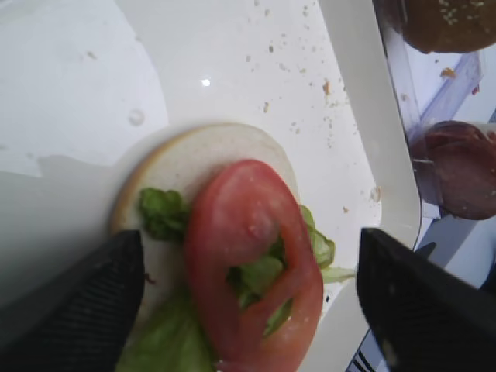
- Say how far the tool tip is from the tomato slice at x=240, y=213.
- About 0.6 in.
